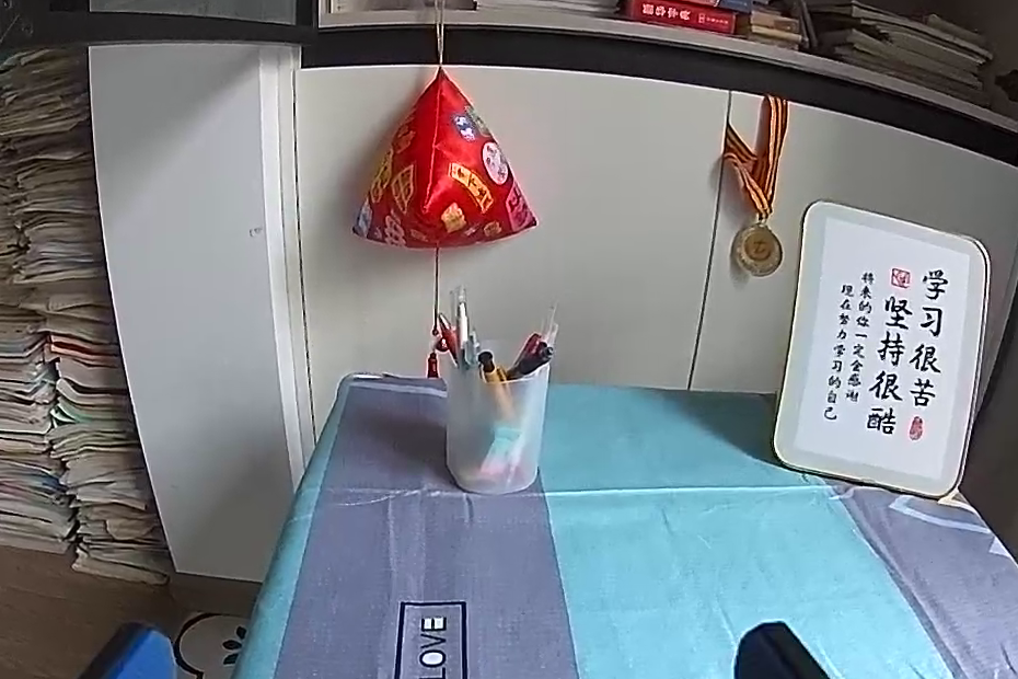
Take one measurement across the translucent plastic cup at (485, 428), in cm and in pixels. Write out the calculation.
True size ≈ 6.9 cm
Edge pixels: (447, 429), (542, 427)
Apparent size = √((542 - 447)² + (429 - 427)²) = 95 px
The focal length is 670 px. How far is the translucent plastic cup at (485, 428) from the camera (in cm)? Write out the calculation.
Distance from the camera = focal length × true size / apparent size = 670 × 6.9 / 95 = 48.7 cm
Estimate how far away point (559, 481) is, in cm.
51.6
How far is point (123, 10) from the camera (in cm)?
35.1
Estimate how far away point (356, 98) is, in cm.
71.2
